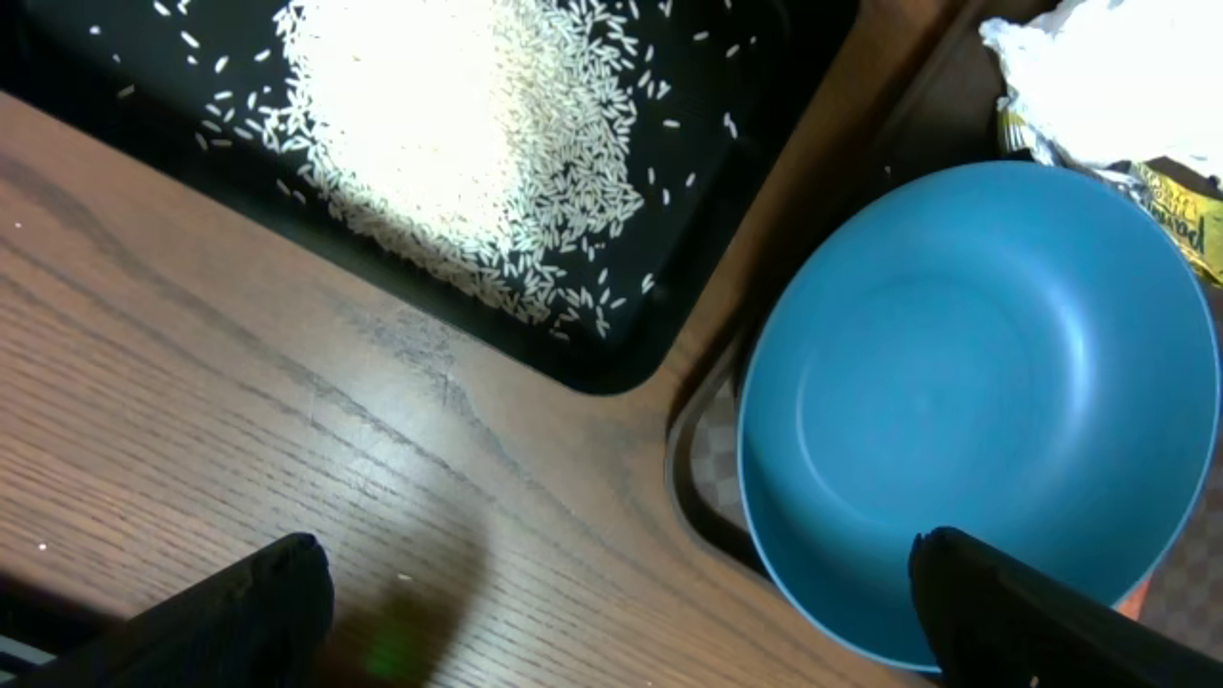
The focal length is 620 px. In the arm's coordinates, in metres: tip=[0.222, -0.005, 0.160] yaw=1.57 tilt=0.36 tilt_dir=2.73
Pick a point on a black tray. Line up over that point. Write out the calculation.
Black tray: pixel (62, 73)
Where the gripper would land: (559, 391)
Gap right in the picture ≈ -0.175 m
Gap up in the picture ≈ 0.112 m
Picture right, in the arm's axes = (cos(yaw), sin(yaw)) = (cos(1.57), sin(1.57)) = (0.001, 1.000)
Picture up, in the arm's axes = (-sin(yaw), cos(yaw)) = (-1.000, 0.001)
Move = gap right * picture right + gap up * picture up = -0.175 * (0.001, 1.000) + 0.112 * (-1.000, 0.001) = (-0.112, -0.175) m
Goal = tip + move = (0.222, -0.005) + (-0.112, -0.175) = (0.110, -0.180) m
Length of the move = sqrt((-0.112)^2 + (-0.175)^2) = 0.208 m
Lined up already (within 0.02 m)? 0.208 >= 0.02, so no
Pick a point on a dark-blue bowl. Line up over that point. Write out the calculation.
Dark-blue bowl: pixel (983, 388)
Where the gripper would land: (559, 391)
Gap right in the picture ≈ 0.196 m
Gap up in the picture ≈ -0.008 m
Picture right, in the arm's axes = (cos(yaw), sin(yaw)) = (cos(1.57), sin(1.57)) = (0.001, 1.000)
Picture up, in the arm's axes = (-sin(yaw), cos(yaw)) = (-1.000, 0.001)
Move = gap right * picture right + gap up * picture up = 0.196 * (0.001, 1.000) + (-0.008) * (-1.000, 0.001) = (0.008, 0.196) m
Goal = tip + move = (0.222, -0.005) + (0.008, 0.196) = (0.230, 0.191) m
Length of the move = sqrt(0.008^2 + 0.196^2) = 0.196 m
Lined up already (within 0.02 m)? 0.196 >= 0.02, so no
